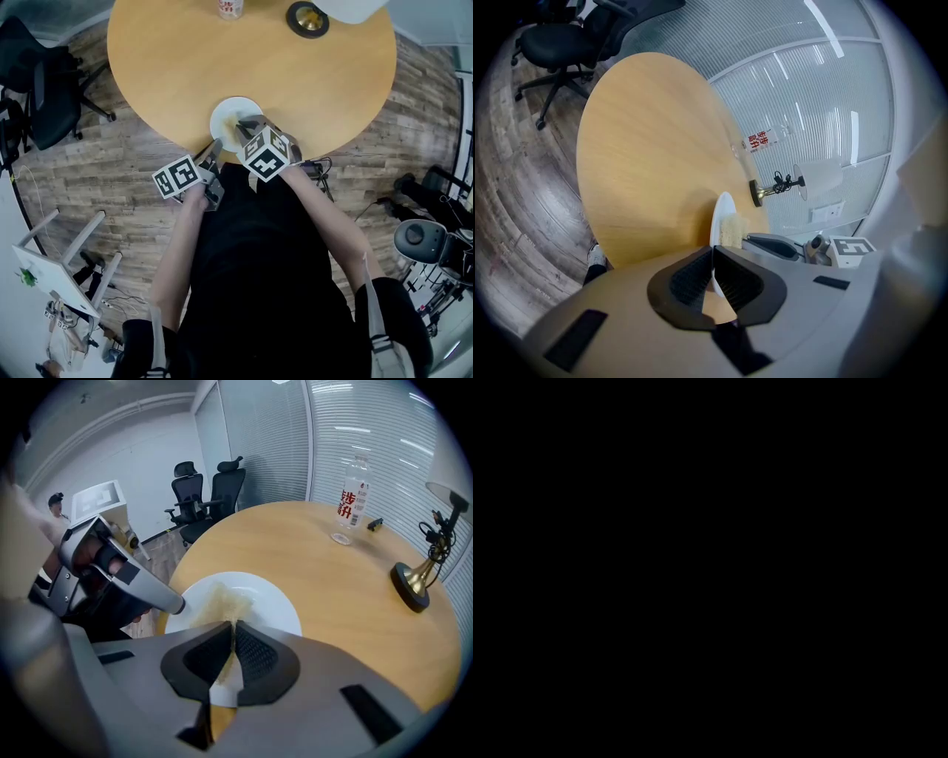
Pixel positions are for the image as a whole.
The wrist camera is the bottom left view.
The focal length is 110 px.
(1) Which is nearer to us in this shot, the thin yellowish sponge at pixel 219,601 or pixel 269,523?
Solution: the thin yellowish sponge at pixel 219,601
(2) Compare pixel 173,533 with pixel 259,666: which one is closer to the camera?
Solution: pixel 259,666
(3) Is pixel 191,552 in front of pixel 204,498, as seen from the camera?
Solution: yep
